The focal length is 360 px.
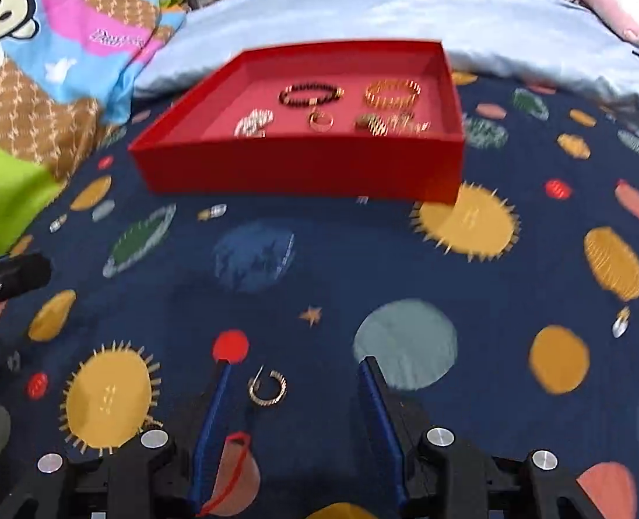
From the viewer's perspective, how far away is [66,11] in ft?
1.40

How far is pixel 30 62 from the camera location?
0.36m

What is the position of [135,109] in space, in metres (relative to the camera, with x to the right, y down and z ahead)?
(-0.279, -0.238, 0.472)

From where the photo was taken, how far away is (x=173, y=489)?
61mm

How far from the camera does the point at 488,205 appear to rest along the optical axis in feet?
0.71

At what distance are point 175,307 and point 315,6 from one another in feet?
2.29

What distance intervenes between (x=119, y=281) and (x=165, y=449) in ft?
0.61

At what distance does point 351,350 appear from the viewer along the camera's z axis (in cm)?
16.7

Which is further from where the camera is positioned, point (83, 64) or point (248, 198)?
point (83, 64)

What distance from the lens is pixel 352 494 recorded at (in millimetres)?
122

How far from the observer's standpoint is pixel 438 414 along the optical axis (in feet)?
0.46

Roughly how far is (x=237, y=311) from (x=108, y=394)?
88 millimetres

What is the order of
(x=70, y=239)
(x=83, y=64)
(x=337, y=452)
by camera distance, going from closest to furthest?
(x=337, y=452) < (x=70, y=239) < (x=83, y=64)

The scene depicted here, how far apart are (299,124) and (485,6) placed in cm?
65.0

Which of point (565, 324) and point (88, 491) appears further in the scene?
point (565, 324)

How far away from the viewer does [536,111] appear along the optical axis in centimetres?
30.6

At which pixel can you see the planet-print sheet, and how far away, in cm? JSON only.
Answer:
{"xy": [469, 297], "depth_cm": 17.6}

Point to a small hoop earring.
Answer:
(268, 388)

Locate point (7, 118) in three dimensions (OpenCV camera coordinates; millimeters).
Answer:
(-398, -195, 311)
